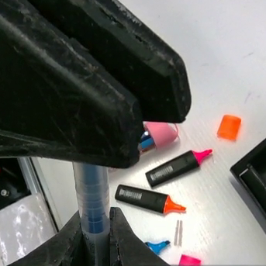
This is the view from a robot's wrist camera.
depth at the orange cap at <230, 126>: 43 centimeters
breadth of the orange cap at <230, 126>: 3 centimeters
